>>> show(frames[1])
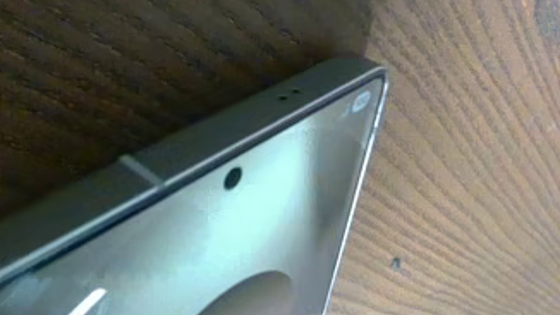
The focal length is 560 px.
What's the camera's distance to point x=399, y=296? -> 0.182 meters.
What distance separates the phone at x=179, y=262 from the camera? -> 0.085 meters.
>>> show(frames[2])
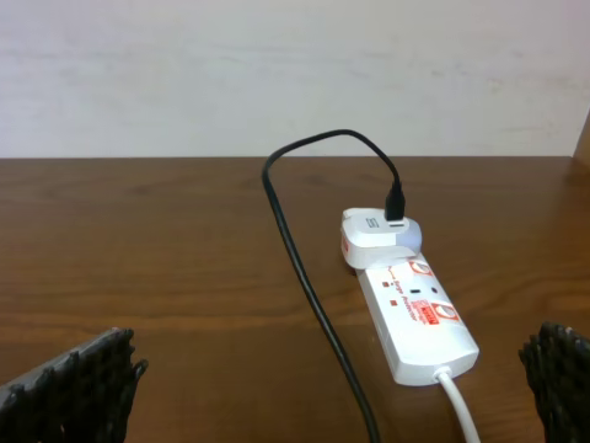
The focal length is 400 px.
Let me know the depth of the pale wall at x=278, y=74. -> 0.558 meters.
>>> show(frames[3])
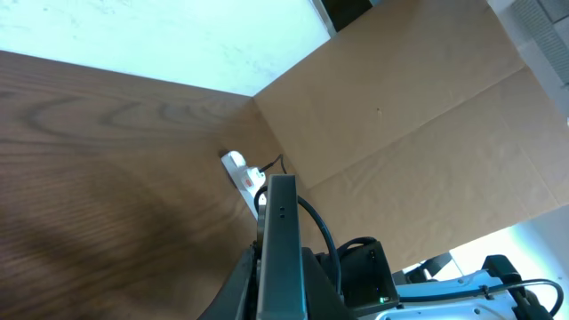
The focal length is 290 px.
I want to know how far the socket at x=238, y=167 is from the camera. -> 0.679 meters.
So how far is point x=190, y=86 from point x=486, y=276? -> 0.719 meters.
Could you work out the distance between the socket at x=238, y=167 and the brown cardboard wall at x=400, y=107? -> 0.582 meters.
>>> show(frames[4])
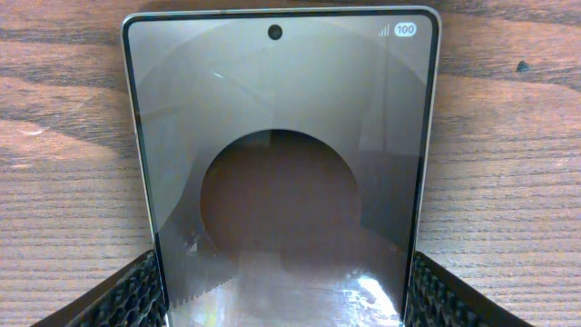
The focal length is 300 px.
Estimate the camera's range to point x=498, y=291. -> 0.100 meters.
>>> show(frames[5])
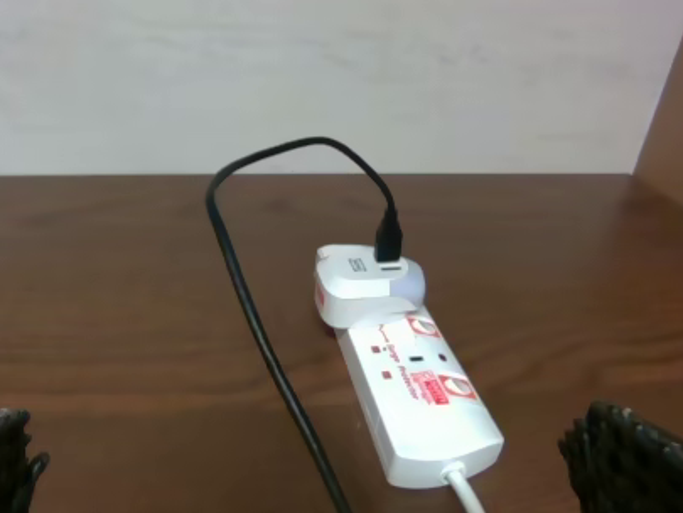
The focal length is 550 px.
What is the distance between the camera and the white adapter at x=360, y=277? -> 0.347 meters.
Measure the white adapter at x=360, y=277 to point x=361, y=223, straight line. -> 0.185 meters.
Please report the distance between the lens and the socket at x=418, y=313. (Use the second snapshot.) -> 0.299 meters.
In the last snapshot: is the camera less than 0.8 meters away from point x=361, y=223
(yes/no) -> Yes.
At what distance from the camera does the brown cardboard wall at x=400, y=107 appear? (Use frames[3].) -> 0.940 meters.
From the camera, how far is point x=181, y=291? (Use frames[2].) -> 0.353 meters.
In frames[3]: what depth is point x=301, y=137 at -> 1.076 meters.
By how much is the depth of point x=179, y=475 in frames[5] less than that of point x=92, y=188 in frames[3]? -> 0.109 meters.
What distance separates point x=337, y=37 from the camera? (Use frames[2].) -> 0.540 meters.
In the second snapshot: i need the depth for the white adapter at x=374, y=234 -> 0.339 meters.
